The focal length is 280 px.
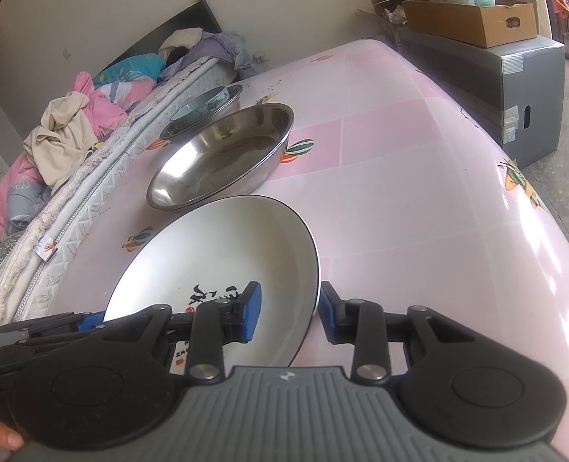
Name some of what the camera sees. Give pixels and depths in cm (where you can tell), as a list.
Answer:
- grey case [512, 84]: 48.8 cm
- bed [96, 206]
- cardboard box [474, 16]: 44.9 cm

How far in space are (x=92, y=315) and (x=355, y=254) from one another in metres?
0.222

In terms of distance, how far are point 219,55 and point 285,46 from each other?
20.02 inches

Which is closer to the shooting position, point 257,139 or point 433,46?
point 257,139

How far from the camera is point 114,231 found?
384 millimetres

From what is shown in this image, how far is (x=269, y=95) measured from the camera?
500 mm

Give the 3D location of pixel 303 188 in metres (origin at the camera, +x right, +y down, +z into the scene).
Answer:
(0.018, -0.040, 0.263)

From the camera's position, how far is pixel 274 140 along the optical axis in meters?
0.321

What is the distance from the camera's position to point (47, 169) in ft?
2.697

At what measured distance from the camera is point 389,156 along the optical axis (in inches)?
9.59

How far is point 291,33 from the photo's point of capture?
159.7 centimetres

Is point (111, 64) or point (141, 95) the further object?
point (111, 64)

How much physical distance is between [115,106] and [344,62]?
1098 mm

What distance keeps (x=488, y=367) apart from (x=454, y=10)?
2.911 ft

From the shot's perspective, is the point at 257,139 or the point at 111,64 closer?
the point at 257,139

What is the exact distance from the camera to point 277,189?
27.8 cm

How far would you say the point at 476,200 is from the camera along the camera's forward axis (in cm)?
17.3

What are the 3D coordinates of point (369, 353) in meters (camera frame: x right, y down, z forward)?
(0.021, 0.031, 0.066)
